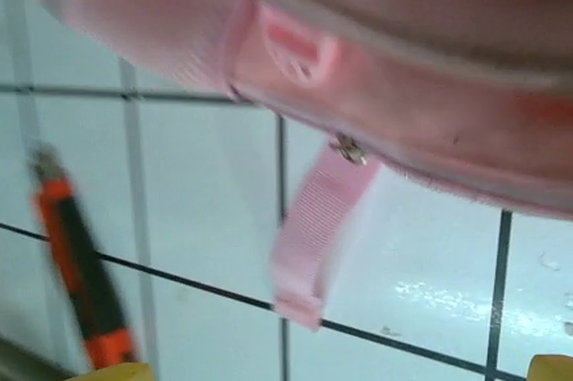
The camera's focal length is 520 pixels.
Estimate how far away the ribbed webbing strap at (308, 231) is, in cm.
23.7
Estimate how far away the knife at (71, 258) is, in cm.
33.1
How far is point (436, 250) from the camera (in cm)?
20.4
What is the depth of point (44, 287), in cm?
36.7
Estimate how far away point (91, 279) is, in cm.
31.5
